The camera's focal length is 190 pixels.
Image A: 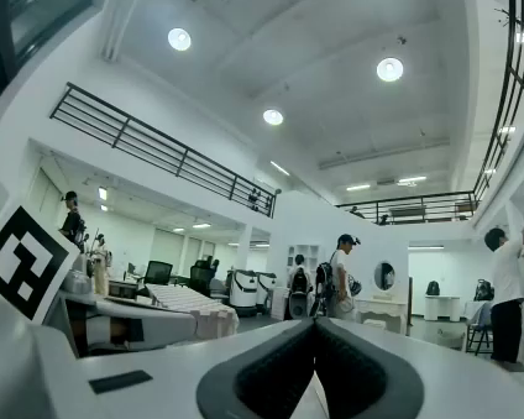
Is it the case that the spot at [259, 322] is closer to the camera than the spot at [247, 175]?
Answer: Yes
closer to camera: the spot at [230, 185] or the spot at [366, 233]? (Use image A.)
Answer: The spot at [366, 233]
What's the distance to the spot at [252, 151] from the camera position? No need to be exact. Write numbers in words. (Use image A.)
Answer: Six hundred twenty-four centimetres
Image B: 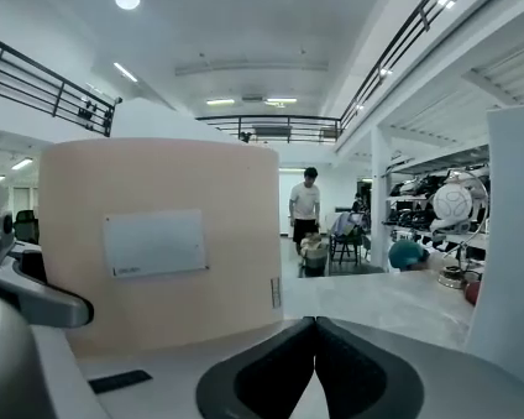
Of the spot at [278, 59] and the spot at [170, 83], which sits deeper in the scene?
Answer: The spot at [170, 83]
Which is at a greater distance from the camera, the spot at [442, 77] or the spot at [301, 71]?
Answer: The spot at [301, 71]
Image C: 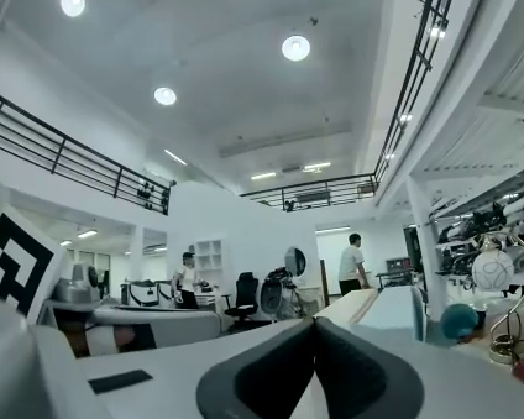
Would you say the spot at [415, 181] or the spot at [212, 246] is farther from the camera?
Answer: The spot at [212, 246]
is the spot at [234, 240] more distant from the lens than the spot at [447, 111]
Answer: Yes
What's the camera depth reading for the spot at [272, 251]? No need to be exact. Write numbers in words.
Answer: Three hundred seventy-three centimetres
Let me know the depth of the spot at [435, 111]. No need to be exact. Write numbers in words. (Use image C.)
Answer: One hundred thirty-two centimetres
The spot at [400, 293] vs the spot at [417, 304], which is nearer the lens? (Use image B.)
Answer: The spot at [417, 304]
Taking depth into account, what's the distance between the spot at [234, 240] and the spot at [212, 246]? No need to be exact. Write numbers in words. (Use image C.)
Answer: Forty-eight centimetres
